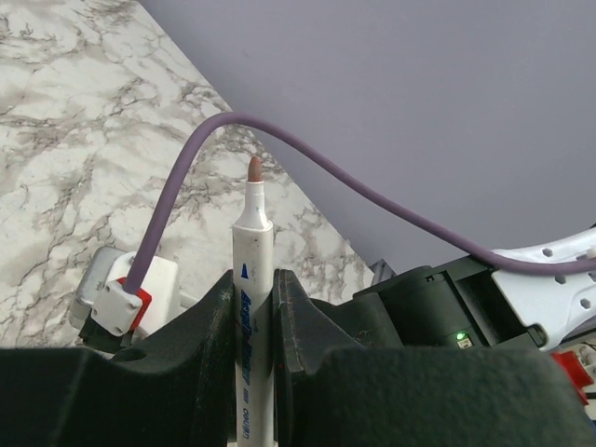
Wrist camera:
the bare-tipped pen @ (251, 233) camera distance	0.113 m
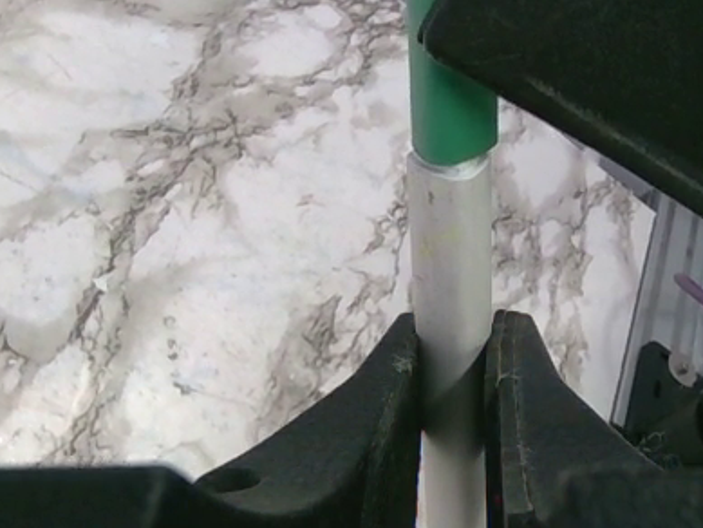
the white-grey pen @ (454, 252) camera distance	0.116 m
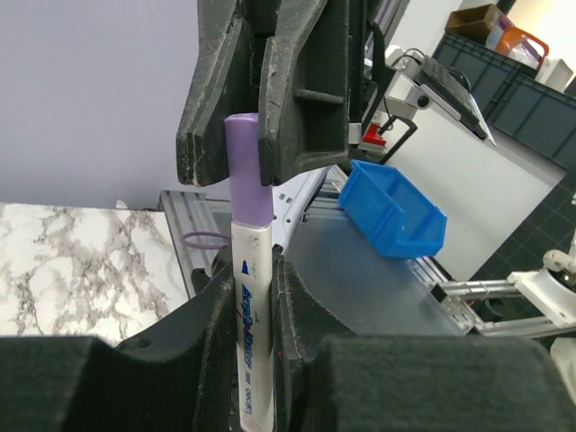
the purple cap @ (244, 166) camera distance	0.103 m
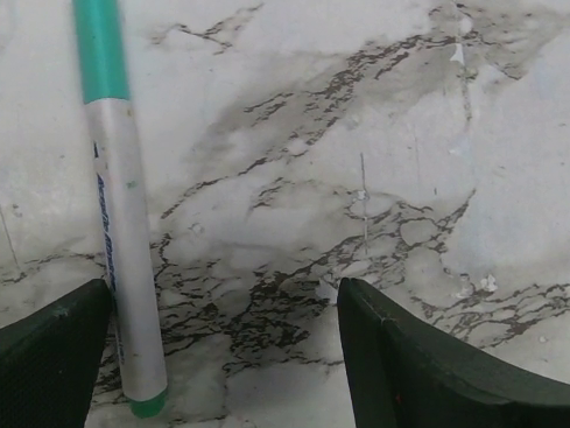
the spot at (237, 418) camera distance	0.159 m
